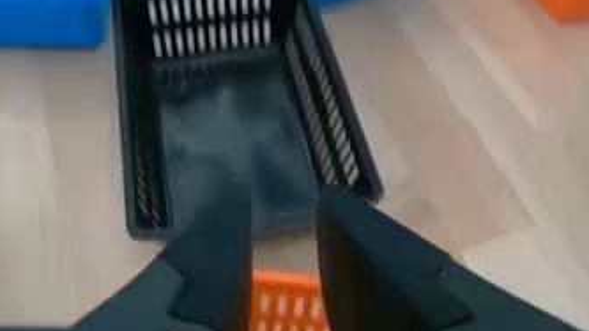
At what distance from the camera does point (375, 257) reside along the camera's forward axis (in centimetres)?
7.8

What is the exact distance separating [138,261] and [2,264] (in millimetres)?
69

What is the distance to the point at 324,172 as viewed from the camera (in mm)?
308

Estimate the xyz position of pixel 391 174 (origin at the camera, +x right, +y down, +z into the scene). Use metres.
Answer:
(0.052, 0.004, 0.326)

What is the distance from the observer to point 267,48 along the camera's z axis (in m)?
0.362

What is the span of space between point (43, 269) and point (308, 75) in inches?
6.92

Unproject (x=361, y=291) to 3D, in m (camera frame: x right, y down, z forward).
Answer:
(0.009, 0.017, 0.083)

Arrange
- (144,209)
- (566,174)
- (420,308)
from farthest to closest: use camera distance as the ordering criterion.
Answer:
1. (566,174)
2. (144,209)
3. (420,308)

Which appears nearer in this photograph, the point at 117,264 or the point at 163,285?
the point at 163,285

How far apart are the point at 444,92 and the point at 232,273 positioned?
311mm

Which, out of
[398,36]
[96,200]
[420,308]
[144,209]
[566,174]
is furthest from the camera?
[398,36]

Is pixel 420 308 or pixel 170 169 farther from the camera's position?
pixel 170 169

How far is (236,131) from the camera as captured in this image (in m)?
0.330

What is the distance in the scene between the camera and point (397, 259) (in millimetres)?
78

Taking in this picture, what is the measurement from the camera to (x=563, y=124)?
35.7cm

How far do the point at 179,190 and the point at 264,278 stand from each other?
9.7 cm

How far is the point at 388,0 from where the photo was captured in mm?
406

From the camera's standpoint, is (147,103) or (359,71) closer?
(147,103)

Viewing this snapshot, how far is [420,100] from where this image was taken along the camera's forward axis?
35.8 cm

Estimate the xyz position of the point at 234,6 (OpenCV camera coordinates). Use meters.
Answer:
(-0.036, -0.096, 0.337)

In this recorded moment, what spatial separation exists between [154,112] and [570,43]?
275mm

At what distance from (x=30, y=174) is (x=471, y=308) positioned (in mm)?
289

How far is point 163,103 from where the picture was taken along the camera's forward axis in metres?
0.336
